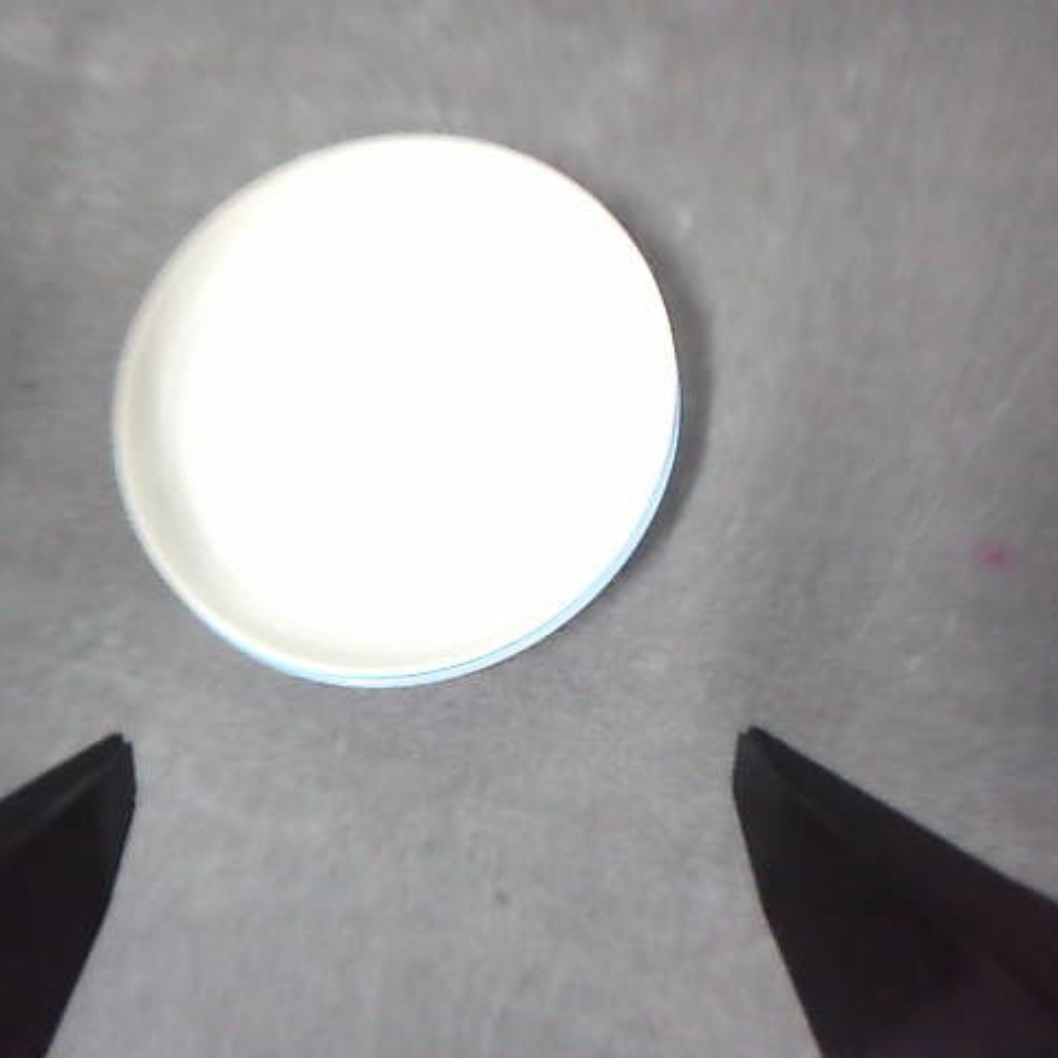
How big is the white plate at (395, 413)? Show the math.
Real size ~ 21.3 cm
Edge pixels: (115, 409), (677, 409)
Size in the image = 677 - 115 = 562 px
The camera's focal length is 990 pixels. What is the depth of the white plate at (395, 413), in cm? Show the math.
Distance = focal length * real size / size in the image = 990 * 21.3 / 562 = 37.5 cm
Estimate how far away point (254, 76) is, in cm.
45.8
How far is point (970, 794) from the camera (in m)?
0.304
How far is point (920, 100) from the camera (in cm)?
38.5
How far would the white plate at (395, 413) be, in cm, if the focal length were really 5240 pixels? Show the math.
Distance = focal length * real size / size in the image = 5240 * 21.3 / 562 = 198.6 cm
